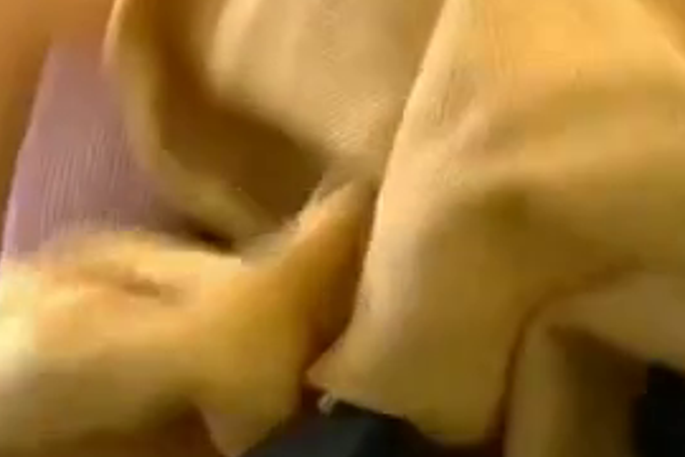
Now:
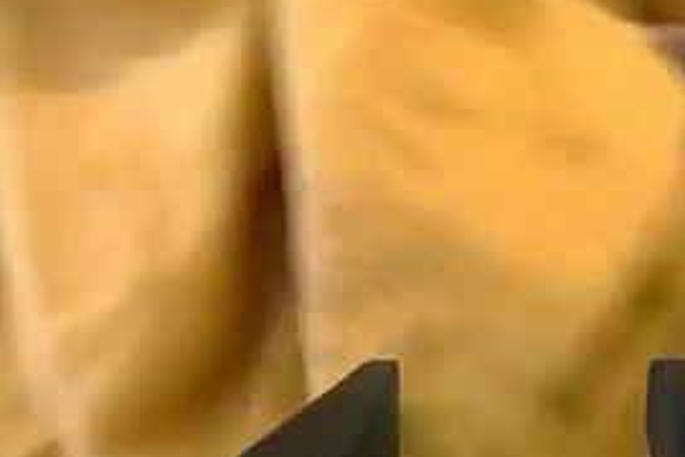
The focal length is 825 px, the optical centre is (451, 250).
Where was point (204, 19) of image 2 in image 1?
out of view
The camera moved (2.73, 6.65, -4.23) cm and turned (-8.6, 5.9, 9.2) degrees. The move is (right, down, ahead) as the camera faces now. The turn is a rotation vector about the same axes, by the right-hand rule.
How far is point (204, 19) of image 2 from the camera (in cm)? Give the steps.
Same point in image 1: out of view, so can't triangulate
Depth ≈ 15.2 cm
